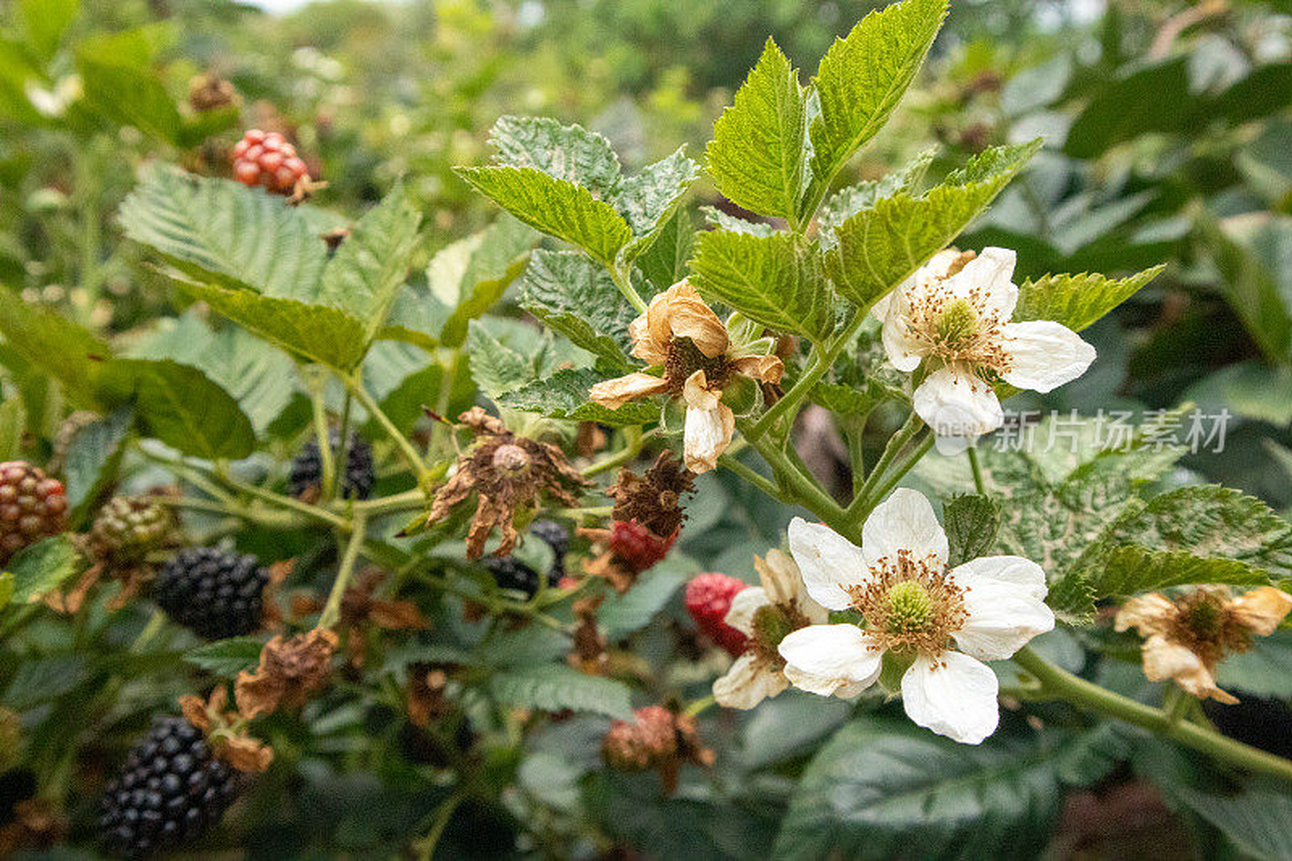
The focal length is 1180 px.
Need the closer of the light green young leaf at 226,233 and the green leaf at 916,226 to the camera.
Comparing the light green young leaf at 226,233 with the green leaf at 916,226, the nearer to the camera is the green leaf.
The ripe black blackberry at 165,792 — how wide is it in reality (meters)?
The ripe black blackberry at 165,792 has a width of 0.021m.
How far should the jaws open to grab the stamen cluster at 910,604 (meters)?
The stamen cluster at 910,604 has a width of 0.017m.
